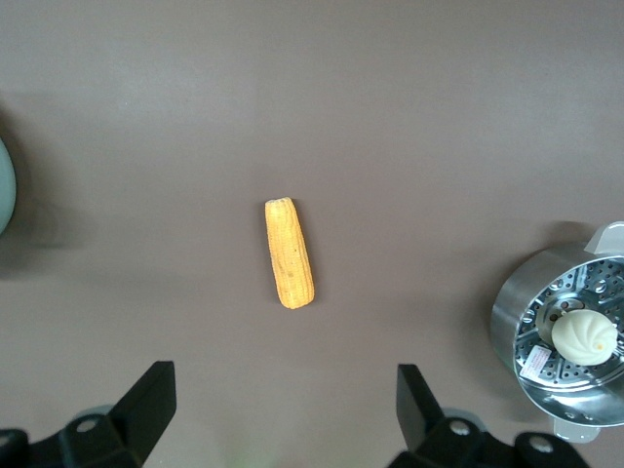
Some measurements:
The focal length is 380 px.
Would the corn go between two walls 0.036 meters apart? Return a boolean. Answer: false
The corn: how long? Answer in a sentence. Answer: My estimate is 0.147 meters.
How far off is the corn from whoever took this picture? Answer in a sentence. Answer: It's roughly 0.502 meters from the lens.
